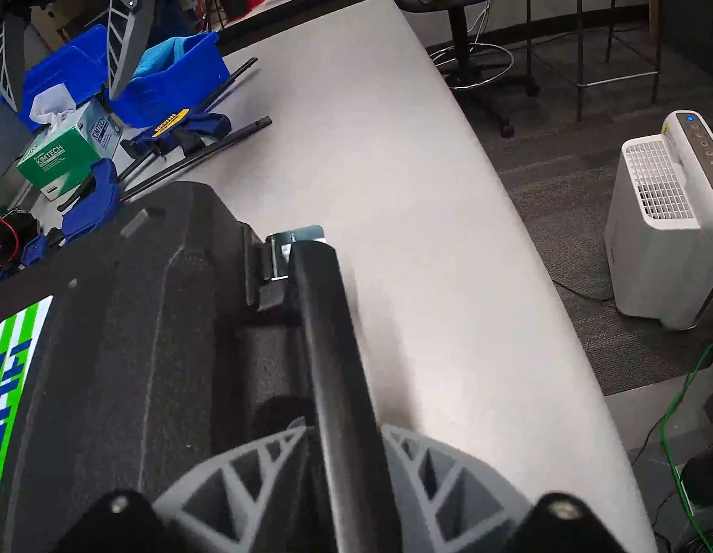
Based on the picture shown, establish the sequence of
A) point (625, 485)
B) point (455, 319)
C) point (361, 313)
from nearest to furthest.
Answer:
point (625, 485)
point (455, 319)
point (361, 313)

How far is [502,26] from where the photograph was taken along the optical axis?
2.25 m

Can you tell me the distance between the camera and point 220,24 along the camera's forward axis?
33.16 inches

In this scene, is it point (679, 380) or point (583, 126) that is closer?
point (679, 380)

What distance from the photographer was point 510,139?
68.20 inches

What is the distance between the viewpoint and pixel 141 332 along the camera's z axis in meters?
0.12

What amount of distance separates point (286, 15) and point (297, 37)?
24.5cm

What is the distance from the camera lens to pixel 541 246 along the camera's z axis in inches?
52.35

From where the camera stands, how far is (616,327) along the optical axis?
106.6 cm

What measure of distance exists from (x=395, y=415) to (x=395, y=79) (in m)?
0.38

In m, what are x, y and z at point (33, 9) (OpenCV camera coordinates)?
(-0.730, -0.636, 0.738)

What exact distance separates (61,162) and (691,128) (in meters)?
1.30

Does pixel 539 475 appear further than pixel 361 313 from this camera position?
No

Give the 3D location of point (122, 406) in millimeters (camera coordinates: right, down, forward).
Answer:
(-68, 37, 104)

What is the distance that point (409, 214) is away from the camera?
29.3cm

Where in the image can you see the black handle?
(339, 399)

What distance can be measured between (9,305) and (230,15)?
912 mm

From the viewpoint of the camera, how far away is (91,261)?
0.16 m
